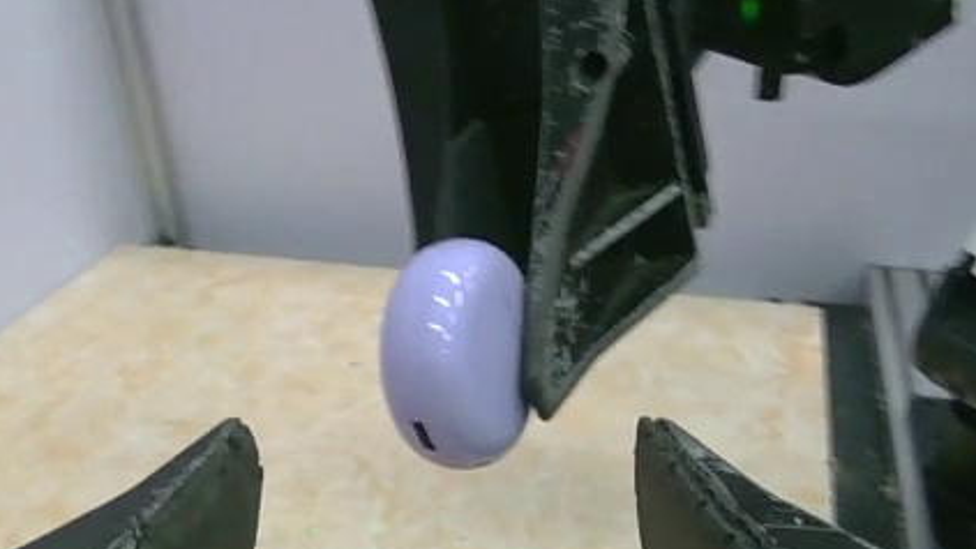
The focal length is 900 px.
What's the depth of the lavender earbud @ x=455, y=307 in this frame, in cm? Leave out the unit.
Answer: 17.7
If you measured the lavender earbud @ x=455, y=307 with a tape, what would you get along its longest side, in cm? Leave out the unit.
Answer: 4.7
